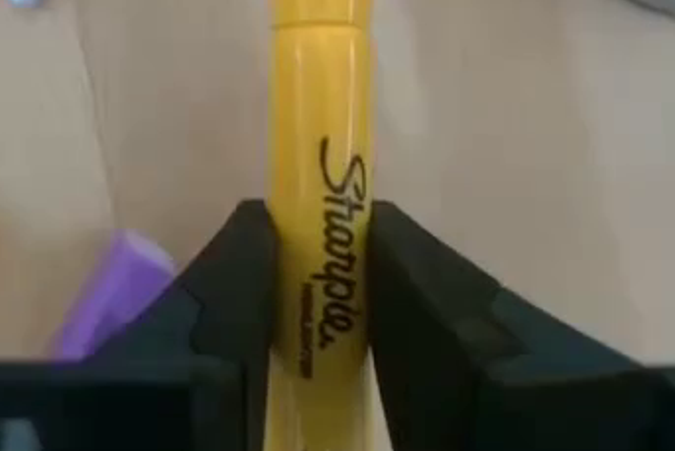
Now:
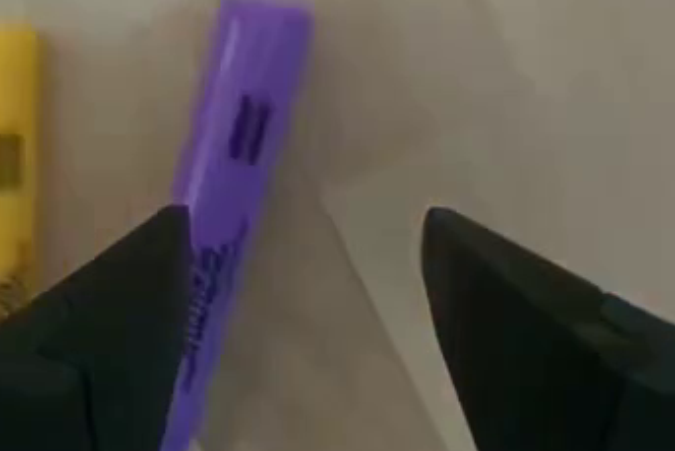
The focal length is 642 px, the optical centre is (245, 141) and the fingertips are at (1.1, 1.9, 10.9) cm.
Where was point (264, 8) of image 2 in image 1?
[139, 258]
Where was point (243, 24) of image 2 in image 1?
[122, 263]
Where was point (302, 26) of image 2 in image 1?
[160, 277]
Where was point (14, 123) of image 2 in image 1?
out of view
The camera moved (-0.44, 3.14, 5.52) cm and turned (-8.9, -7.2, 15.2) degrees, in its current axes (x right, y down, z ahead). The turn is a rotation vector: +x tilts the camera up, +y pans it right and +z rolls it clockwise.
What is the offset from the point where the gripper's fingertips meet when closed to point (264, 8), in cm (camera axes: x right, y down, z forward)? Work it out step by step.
Same point in image 1: (139, 258)
Lens distortion: small
Corrected for the turn = (139, 258) rotated by (8.9, 7.2, -15.2) degrees = (241, 170)
Shift in y = 170 - 8 = 162 px
Pixels from centre = 170 - 141 = 29 px
Depth = (focal length × move down - pixels from centre × move ahead) / shift = (642 × 3.14 - 29 × 5.52) / 162 = (2015.88 - 160.08) / 162 = 1855.8 / 162 = 11.5 cm
Right of the camera = (x - centre x) × depth / focal length = (264 - 245) × 11.5 / 642 = 0.3 cm
Down from the camera = (y - centre y) × depth / focal length = (8 - 141) × 11.5 / 642 = -2.4 cm
From the fingertips = (right, down, depth) - fingertips = (0.3, -2.4, 11.5) - (1.1, 1.9, 10.9) = (-0.8, -4.3, 0.6) cm
Is that point where the fingertips would close? no
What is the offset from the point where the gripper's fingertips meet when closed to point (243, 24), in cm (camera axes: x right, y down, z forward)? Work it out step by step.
Same point in image 1: (122, 263)
Lens distortion: small
Corrected for the turn = (122, 263) rotated by (8.9, 7.2, -15.2) degrees = (227, 178)
Shift in y = 178 - 24 = 154 px
Pixels from centre = 178 - 141 = 37 px
Depth = (focal length × move down - pixels from centre × move ahead) / shift = (642 × 3.14 - 37 × 5.52) / 154 = (2015.88 - 204.24) / 154 = 1811.64 / 154 = 11.8 cm
Right of the camera = (x - centre x) × depth / focal length = (243 - 245) × 11.8 / 642 = 0.0 cm
Down from the camera = (y - centre y) × depth / focal length = (24 - 141) × 11.8 / 642 = -2.2 cm
From the fingertips = (right, down, depth) - fingertips = (0.0, -2.2, 11.8) - (1.1, 1.9, 10.9) = (-1.1, -4.1, 0.9) cm
Is that point where the fingertips would close? no
